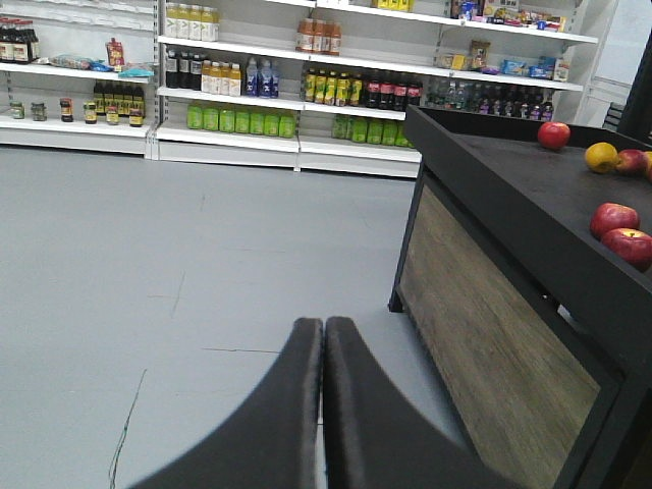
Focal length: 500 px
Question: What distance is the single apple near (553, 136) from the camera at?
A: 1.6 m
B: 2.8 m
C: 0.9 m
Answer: A

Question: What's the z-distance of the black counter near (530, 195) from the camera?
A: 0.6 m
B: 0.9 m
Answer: B

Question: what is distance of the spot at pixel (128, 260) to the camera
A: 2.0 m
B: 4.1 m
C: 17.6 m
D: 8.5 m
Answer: A

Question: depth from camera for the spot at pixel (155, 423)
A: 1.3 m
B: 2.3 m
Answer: A

